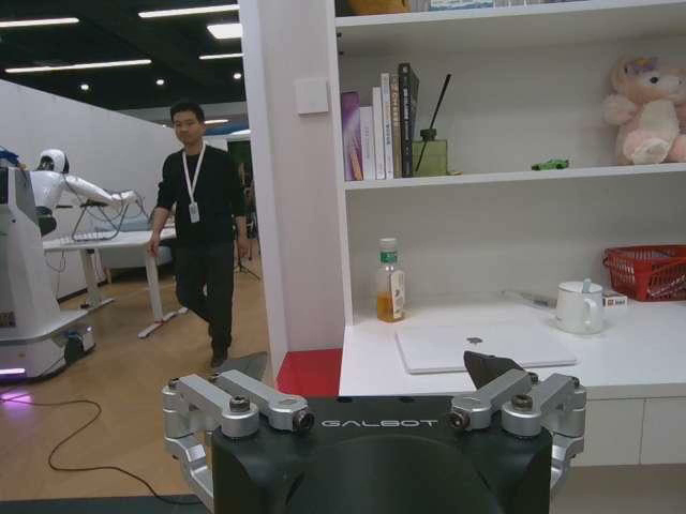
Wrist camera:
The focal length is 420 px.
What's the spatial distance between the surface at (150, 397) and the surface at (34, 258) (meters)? 1.14 meters
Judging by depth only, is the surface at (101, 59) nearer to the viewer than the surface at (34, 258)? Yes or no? no
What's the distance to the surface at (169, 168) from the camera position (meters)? 2.31 meters
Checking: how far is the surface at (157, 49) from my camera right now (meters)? 5.62 meters
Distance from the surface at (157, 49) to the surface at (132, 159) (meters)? 1.54 meters
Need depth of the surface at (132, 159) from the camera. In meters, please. 5.45 meters
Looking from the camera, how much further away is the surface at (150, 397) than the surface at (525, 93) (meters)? 1.17 meters
